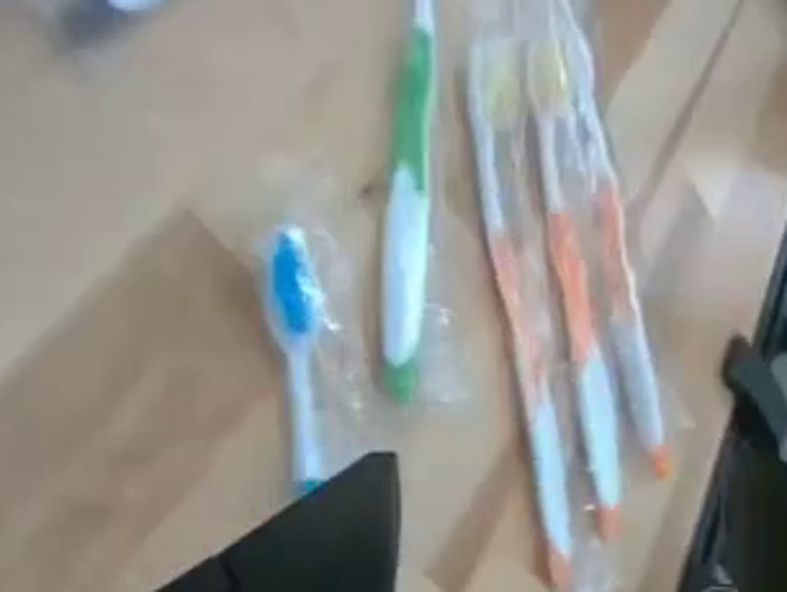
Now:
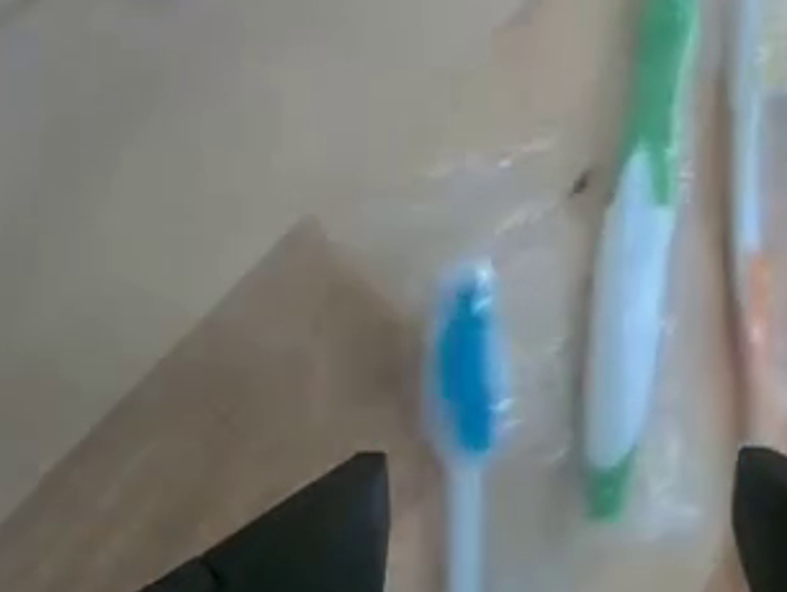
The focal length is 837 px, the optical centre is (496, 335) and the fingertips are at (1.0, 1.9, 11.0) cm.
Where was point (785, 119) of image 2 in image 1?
[512, 144]
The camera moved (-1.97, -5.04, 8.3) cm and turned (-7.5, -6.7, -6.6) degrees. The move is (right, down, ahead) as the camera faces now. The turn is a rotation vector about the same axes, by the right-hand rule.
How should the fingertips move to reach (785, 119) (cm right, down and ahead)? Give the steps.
Match in image 1: (512, 144)
Lens distortion: small
Without the rotation = (512, 144) rotated by (7.5, 6.7, 6.6) degrees = (643, 31)
Shift in x = 643 - 785 = -142 px
Pixels from centre = 643 - 496 = 147 px
Depth = (focal length · move right - pixels from centre · move ahead) / shift = (837 · (-1.97) - 147 · 8.3) / (-142) = (-1648.89 - 1220.1) / (-142) = -2868.99 / (-142) = 20.2 cm
Right of the camera = (x - centre x) · depth / focal length = (785 - 496) · 20.2 / 837 = 7.0 cm
Down from the camera = (y - centre y) · depth / focal length = (119 - 335) · 20.2 / 837 = -5.2 cm
Offset = (right, down, depth) - fingertips = (7.0, -5.2, 20.2) - (1.0, 1.9, 11.0) = (6.0, -7.1, 9.2) cm
Would closing now pinch that exact spot? no
